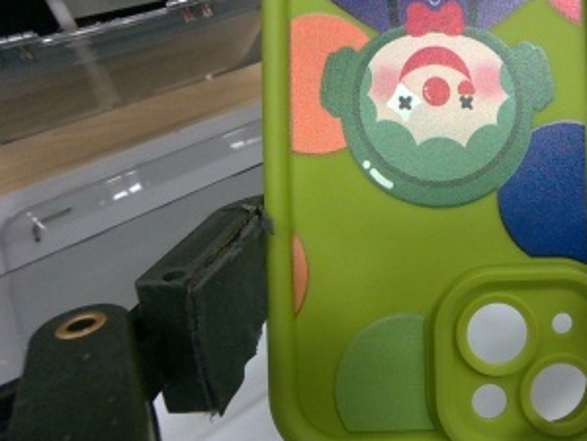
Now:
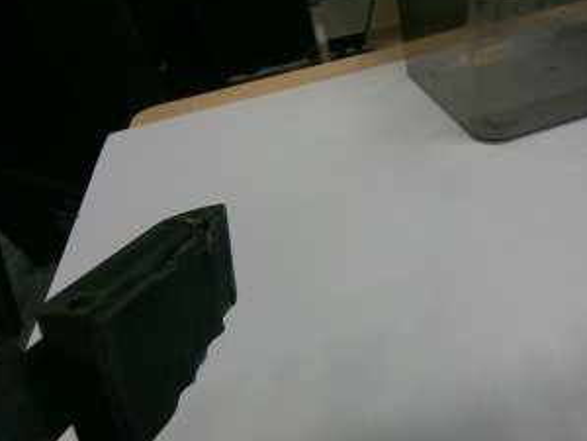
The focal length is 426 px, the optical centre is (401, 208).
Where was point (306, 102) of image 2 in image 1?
out of view
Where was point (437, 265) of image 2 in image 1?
out of view
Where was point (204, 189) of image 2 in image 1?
out of view
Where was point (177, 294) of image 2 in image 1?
on the gripper
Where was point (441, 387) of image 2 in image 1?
out of view
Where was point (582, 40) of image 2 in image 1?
hidden
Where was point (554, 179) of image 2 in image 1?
out of view
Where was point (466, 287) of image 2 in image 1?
out of view
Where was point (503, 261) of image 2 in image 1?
out of view
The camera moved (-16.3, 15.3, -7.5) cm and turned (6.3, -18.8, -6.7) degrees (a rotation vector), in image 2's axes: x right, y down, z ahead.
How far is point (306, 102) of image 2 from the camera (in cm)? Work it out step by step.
Same point in image 1: out of view, so can't triangulate
Depth by eye ≈ 38.3 cm
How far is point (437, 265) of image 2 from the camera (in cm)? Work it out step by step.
Same point in image 1: out of view, so can't triangulate
Depth by eye ≈ 21.9 cm
